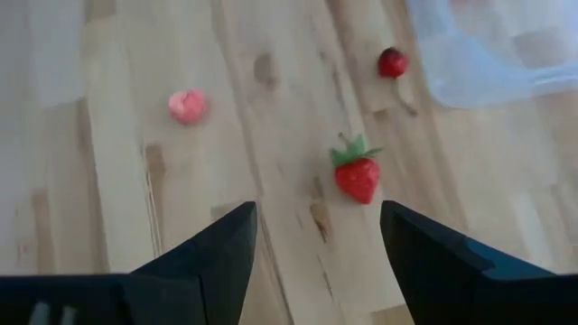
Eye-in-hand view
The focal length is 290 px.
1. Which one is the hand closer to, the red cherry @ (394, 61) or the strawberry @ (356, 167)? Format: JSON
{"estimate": "strawberry"}
